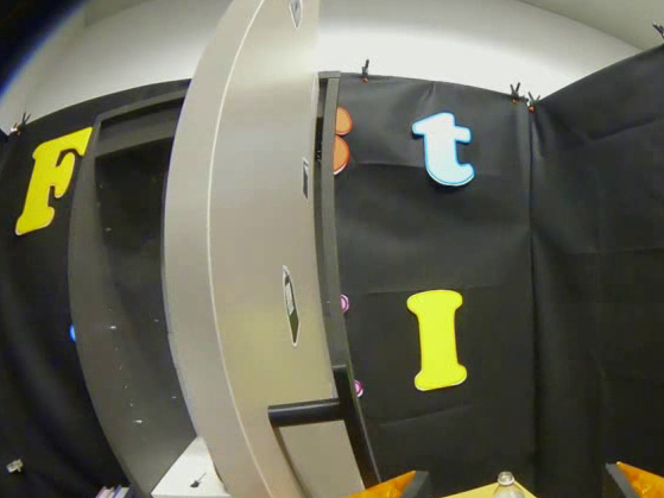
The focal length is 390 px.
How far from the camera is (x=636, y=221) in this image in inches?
27.98

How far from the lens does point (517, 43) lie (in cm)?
129.2

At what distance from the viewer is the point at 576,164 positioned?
93.1 cm

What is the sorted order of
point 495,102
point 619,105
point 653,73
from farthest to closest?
1. point 495,102
2. point 619,105
3. point 653,73

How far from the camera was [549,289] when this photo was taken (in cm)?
101.1

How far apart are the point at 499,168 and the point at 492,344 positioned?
62.4 cm

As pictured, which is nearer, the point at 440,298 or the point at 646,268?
the point at 646,268

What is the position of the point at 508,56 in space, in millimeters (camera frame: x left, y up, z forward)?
(-572, 901, 1261)

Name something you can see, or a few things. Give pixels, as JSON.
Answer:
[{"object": "dark handle", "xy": [309, 413]}]

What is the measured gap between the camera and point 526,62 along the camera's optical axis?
126.7 cm

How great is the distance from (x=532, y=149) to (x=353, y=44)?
2.484 feet

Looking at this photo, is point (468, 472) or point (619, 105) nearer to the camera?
point (619, 105)

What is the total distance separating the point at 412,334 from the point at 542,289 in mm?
431

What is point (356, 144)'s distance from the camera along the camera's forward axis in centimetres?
106.6

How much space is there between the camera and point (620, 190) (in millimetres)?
764

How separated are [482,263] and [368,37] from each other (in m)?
0.994

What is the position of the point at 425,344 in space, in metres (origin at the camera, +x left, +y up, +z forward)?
(-0.244, -0.291, 0.991)

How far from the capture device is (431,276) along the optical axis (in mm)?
1025
